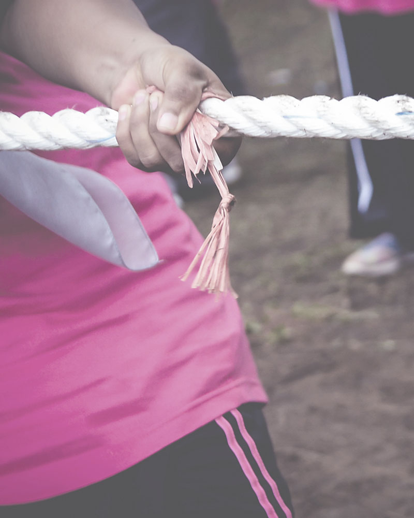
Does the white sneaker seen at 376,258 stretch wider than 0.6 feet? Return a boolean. false
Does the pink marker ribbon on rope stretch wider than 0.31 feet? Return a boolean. false
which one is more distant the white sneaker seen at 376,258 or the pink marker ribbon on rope white sneaker
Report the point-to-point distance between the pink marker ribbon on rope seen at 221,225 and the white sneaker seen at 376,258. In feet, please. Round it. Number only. 5
